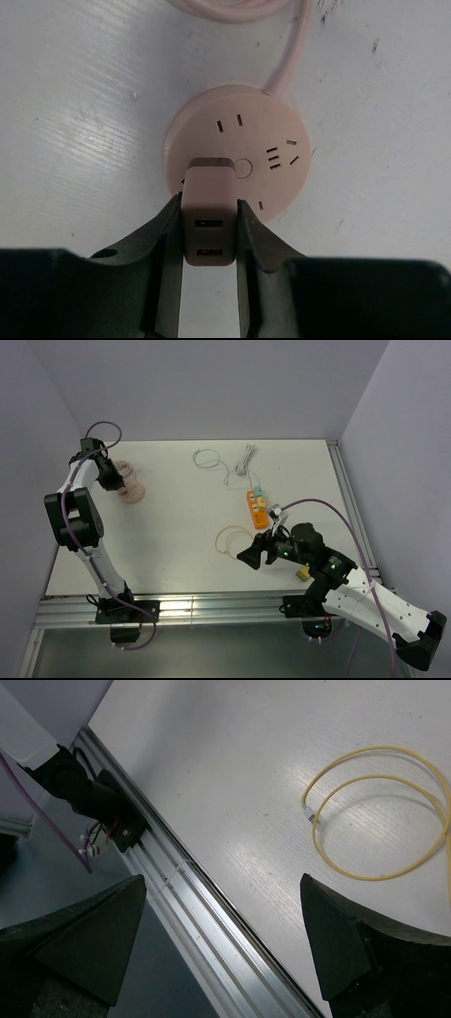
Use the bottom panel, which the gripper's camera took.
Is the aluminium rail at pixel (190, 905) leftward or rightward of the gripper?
left
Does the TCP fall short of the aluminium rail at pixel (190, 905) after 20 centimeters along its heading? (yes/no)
no
